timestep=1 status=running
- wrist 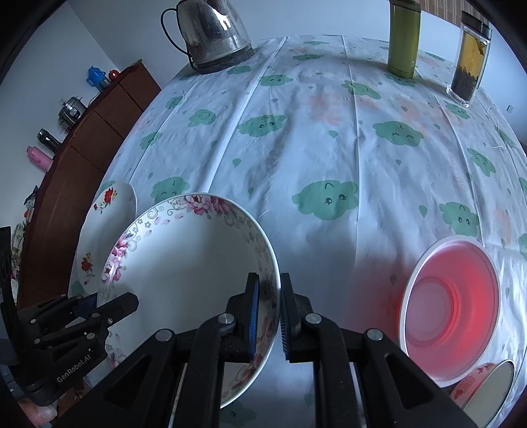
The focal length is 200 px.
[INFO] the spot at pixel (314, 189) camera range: 198 mm.
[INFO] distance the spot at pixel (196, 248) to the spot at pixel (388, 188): 195 mm.
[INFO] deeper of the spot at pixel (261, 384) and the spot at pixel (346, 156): The spot at pixel (346, 156).
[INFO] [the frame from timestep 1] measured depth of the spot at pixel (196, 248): 162 mm.
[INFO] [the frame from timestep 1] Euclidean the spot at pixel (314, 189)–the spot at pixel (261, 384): 196 mm.
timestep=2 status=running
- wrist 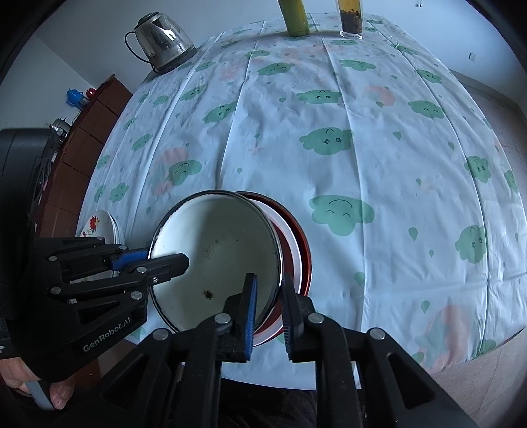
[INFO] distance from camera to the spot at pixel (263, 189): 229 mm.
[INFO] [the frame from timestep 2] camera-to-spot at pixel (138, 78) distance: 1501 mm.
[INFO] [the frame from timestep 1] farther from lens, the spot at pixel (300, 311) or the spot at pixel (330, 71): The spot at pixel (330, 71).
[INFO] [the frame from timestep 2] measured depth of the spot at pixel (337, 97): 241 mm.
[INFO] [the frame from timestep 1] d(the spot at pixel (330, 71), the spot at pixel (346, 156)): 218 mm.
